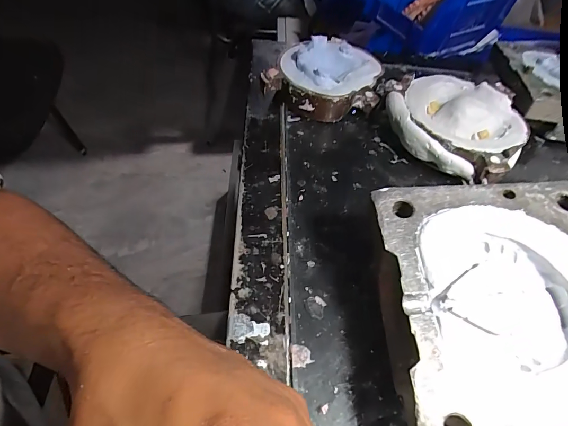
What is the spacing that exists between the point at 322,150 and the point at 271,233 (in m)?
0.095

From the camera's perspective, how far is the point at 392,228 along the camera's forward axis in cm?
18.8

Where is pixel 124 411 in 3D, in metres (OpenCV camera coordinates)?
(-0.053, 0.066, 0.123)

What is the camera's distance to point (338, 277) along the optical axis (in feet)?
0.735

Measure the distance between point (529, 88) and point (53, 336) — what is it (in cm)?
37.4

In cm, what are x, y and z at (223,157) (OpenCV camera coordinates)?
(-22.5, -20.7, 139.7)

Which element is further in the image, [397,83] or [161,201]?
[161,201]

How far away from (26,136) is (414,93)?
1362mm

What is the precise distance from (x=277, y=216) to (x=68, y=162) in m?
1.369

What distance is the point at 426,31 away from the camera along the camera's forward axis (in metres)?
0.403

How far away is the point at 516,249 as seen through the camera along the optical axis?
0.185m

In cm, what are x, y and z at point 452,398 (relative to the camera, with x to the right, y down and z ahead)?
(6.7, 7.4, 14.9)

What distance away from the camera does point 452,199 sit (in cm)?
19.6

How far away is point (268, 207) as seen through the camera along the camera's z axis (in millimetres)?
256

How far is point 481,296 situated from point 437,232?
0.117 ft

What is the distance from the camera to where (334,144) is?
30.6cm

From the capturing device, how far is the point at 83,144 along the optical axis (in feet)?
4.593

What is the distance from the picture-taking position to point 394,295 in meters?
0.177

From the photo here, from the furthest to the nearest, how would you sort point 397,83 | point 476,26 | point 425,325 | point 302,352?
point 476,26 > point 397,83 > point 302,352 > point 425,325

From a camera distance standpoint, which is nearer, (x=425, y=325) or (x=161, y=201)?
(x=425, y=325)

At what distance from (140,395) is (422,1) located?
1.534 ft

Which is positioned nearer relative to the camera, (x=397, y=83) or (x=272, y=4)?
(x=397, y=83)

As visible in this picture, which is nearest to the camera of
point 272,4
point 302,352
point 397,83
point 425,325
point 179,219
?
point 425,325
